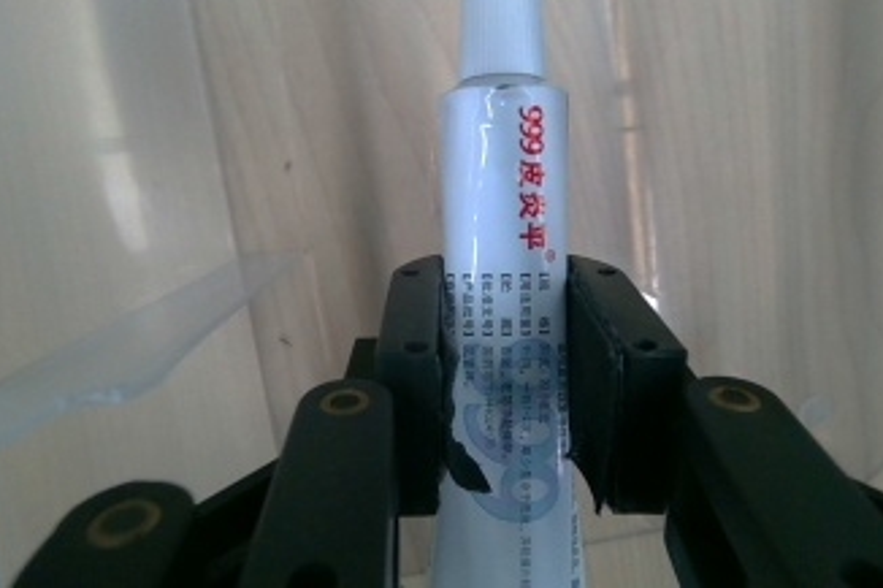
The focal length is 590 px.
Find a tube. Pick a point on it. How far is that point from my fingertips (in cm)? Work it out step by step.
Where the fingertips would meet: pixel (500, 297), depth ≈ 11.2 cm
Tube: pixel (507, 546), depth ≈ 9.0 cm
Ahead = object depth - fingertip depth = 9.0 - 11.2 = -2.2 cm
Right of the fingertips ≈ -0.1 cm
Down from the fingertips ≈ 3.7 cm
Distance = √(ahead² + right² + down²) = √((-2.2)² + (-0.1)² + 3.7²) = 4.3 cm
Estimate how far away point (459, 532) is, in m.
0.091
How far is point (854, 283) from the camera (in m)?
0.158
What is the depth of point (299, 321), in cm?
14.7
